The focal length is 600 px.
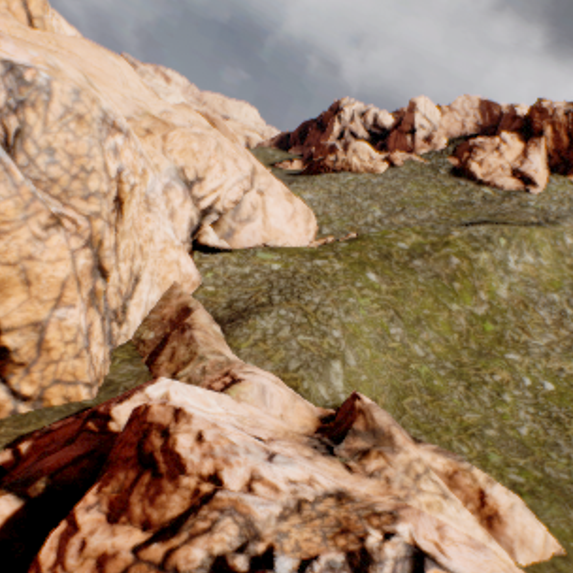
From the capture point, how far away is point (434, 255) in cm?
5082

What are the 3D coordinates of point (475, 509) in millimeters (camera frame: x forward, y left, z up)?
(24780, -8169, -9663)

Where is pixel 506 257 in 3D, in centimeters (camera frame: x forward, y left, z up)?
(5420, -1983, 240)

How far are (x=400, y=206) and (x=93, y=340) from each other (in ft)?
173

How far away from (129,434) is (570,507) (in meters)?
21.8

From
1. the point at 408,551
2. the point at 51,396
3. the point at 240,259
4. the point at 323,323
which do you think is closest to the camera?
the point at 408,551

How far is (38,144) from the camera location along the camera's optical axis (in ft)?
87.4

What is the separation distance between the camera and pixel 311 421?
29.0 meters

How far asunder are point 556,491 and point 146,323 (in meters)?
24.3

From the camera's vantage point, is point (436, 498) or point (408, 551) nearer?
point (408, 551)

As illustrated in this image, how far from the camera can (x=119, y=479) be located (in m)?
18.1

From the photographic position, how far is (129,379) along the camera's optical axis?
3069 centimetres

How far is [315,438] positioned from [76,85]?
1901 cm

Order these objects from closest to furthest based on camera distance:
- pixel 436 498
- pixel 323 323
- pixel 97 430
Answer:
pixel 97 430
pixel 436 498
pixel 323 323

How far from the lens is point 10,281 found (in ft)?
81.6

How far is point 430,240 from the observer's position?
53.1m

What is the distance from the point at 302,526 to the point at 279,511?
818 mm

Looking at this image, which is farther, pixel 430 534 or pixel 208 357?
pixel 208 357

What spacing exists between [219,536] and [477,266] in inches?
1626

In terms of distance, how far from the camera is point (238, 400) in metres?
27.3

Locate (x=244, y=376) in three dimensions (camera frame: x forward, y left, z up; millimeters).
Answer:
(29212, 2035, -4485)

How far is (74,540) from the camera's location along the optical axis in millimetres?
16060

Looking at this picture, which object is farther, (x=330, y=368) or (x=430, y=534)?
(x=330, y=368)
